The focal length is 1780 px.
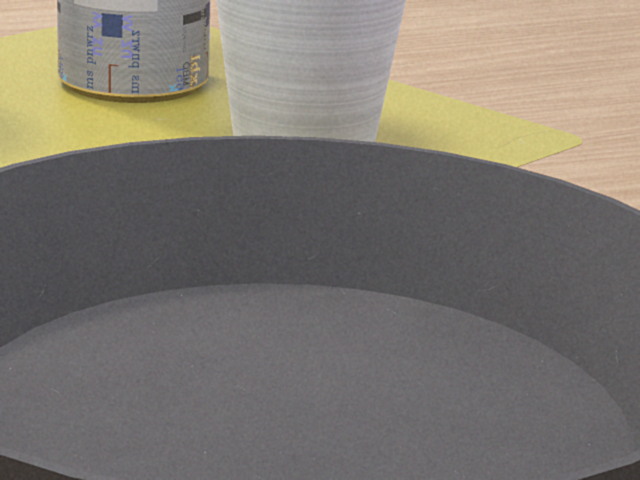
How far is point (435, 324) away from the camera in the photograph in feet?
1.80

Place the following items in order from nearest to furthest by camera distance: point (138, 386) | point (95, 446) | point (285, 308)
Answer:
1. point (95, 446)
2. point (138, 386)
3. point (285, 308)

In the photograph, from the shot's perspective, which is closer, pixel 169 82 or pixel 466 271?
pixel 466 271

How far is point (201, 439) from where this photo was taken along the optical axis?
473 millimetres

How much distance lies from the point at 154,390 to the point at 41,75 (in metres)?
0.32

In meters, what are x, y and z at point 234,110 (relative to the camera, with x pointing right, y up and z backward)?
(-0.033, 0.049, -0.681)

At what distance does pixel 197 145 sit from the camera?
22.66 inches

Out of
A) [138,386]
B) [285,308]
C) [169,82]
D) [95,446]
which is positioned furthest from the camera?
[169,82]

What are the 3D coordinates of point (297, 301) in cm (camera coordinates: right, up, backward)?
(-0.7, -1.9, -56.1)

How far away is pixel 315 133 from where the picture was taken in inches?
26.26

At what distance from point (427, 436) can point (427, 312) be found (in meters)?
0.08

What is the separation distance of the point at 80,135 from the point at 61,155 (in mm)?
162

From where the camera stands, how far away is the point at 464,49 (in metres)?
0.87

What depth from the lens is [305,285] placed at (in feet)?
1.88

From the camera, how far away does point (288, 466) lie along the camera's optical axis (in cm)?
46.1

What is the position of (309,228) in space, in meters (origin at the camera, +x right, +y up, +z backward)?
(-0.003, 0.004, -0.577)

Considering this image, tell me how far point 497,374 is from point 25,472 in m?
0.18

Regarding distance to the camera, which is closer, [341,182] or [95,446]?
[95,446]

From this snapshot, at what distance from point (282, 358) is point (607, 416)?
3.76 inches

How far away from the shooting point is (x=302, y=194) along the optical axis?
578 millimetres

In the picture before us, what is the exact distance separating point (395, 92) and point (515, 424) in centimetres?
32.5

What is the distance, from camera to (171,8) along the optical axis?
29.36 inches
